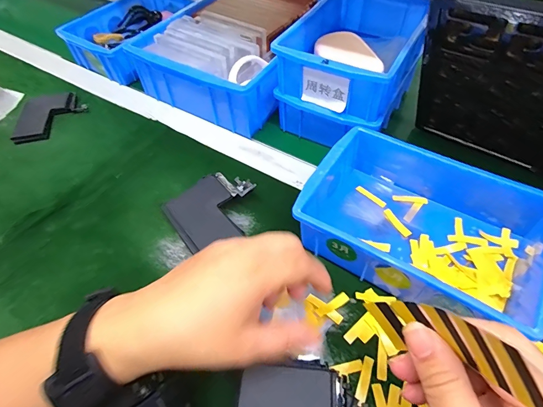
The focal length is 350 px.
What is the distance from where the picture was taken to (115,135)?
0.460 metres

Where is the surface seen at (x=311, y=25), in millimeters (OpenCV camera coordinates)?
(49, -219, 415)

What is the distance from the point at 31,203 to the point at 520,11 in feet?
1.574

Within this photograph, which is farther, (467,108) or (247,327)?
(467,108)

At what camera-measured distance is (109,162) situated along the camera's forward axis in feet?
1.417

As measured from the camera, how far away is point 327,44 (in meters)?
0.410

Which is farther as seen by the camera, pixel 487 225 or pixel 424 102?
pixel 424 102

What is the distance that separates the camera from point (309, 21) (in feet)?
1.329

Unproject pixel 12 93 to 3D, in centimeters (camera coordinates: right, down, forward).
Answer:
(-41.1, -17.5, 53.8)

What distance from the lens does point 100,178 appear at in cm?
41.6

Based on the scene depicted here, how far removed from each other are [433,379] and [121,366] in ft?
0.542

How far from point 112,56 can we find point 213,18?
15.7 cm

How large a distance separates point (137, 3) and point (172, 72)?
0.286m

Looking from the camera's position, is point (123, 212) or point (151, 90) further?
point (151, 90)

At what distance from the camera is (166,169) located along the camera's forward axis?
1.369ft

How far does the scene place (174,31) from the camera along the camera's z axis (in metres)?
0.479

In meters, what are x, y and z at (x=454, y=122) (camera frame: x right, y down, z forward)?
(0.220, -0.098, 0.413)

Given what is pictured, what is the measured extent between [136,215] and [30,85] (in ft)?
1.148

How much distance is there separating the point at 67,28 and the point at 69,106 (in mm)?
152

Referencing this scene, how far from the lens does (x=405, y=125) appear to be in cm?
54.1

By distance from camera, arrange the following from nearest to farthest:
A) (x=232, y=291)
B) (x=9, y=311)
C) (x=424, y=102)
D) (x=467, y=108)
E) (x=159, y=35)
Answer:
(x=232, y=291)
(x=9, y=311)
(x=467, y=108)
(x=424, y=102)
(x=159, y=35)

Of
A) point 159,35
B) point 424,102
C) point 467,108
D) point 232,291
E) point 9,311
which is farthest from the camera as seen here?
point 159,35

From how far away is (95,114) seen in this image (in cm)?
49.7
